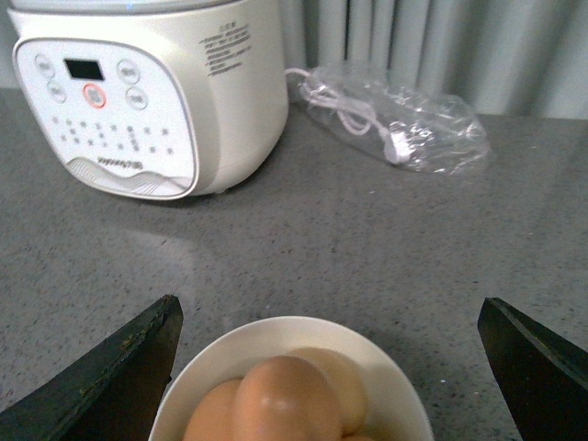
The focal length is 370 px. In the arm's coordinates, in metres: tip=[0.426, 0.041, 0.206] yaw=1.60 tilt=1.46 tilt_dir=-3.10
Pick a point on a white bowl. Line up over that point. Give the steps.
White bowl: at (397, 417)
Spot straight below the gripper: (325, 395)
Gap right in the picture: about 0.032 m
Gap up in the picture: about 0.014 m (as if seen from straight overhead; perspective puts the point's pixel below the landing spot)
Picture right, in the arm's axes = (cos(yaw), sin(yaw)) = (cos(1.60), sin(1.60)) = (-0.029, 1.000)
Picture up, in the arm's axes = (-sin(yaw), cos(yaw)) = (-1.000, -0.029)
Move = gap right * picture right + gap up * picture up = 0.032 * (-0.029, 1.000) + 0.014 * (-1.000, -0.029) = (-0.015, 0.032) m
Goal = tip + move = (0.426, 0.041) + (-0.015, 0.032) = (0.411, 0.073) m
Length of the move = sqrt((-0.015)^2 + 0.032^2) = 0.035 m
Lined up before the move (within 0.02 m)? 0.035 >= 0.02, so no
